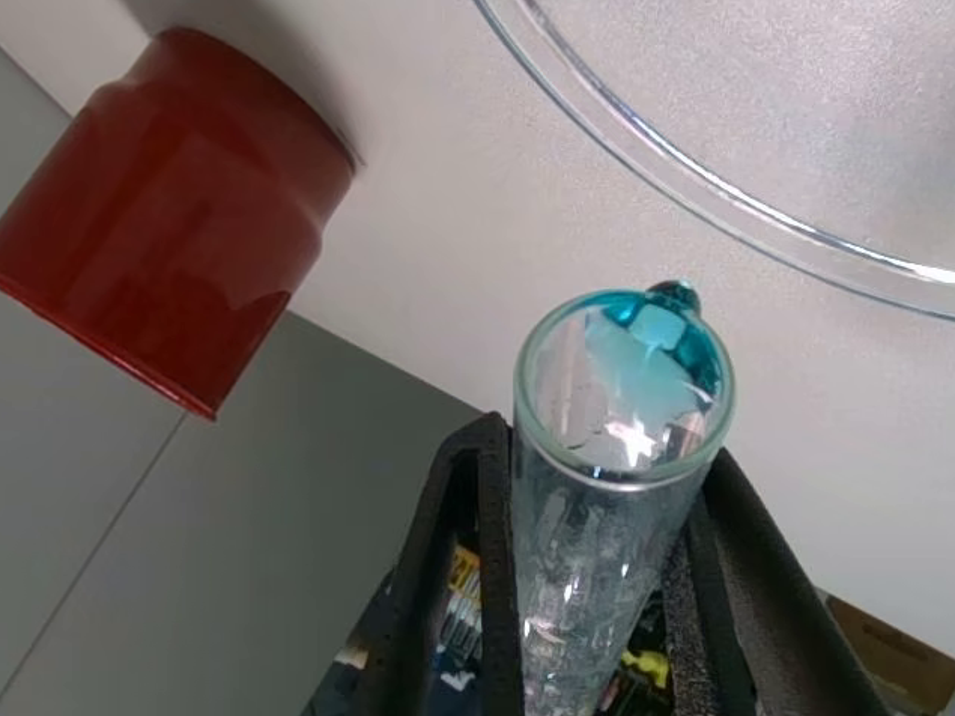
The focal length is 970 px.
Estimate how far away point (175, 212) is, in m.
0.26
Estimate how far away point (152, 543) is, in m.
0.65
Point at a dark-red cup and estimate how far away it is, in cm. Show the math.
Pixel: (148, 244)
Edge pixels: (86, 345), (264, 70)
Apparent size = sqrt((264 - 86)^2 + (345 - 70)^2) = 328 px
Real size: about 9.1 cm
Depth = focal length * real size / apparent size = 970 * 9.1 / 328 = 26.9 cm
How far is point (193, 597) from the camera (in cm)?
72.3
